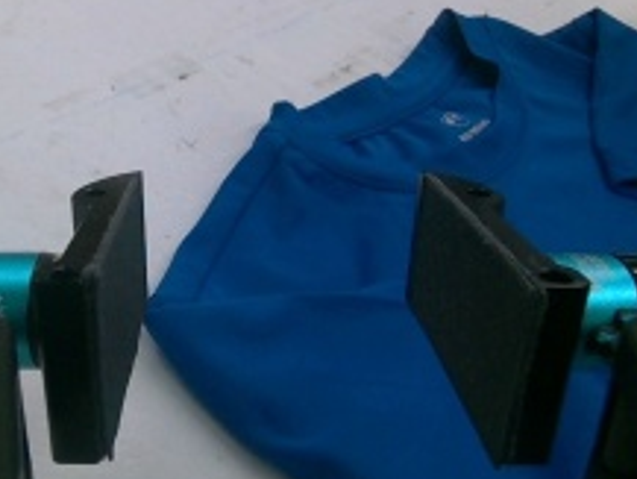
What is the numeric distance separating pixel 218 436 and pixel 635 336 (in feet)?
0.347

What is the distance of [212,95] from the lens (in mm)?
247

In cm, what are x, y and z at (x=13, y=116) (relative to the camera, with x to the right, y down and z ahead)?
(-10.7, -4.3, 20.9)

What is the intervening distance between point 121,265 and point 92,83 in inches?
6.50

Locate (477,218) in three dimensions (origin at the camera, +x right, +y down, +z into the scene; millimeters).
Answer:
(22, -3, 97)

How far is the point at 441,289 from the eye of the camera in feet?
0.351

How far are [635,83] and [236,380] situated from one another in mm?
264

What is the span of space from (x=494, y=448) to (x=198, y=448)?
3.30 inches

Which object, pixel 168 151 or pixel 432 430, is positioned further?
pixel 168 151

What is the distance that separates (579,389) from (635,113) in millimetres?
171

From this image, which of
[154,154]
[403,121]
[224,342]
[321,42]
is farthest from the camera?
[321,42]

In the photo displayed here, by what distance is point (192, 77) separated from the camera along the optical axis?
0.827 ft

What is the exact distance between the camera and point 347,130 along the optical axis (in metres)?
0.248

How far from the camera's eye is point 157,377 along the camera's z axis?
0.527ft

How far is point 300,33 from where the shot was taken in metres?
0.298

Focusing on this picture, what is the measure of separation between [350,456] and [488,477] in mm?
40

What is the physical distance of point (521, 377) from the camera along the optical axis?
84 mm

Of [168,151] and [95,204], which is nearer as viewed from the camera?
[95,204]

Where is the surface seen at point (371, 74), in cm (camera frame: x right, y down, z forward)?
(2.1, -6.9, 27.2)

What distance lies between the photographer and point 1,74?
0.728 ft

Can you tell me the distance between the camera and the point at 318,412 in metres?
0.160

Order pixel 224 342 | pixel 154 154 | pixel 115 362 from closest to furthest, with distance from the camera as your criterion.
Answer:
pixel 115 362 → pixel 224 342 → pixel 154 154

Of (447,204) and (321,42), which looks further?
(321,42)
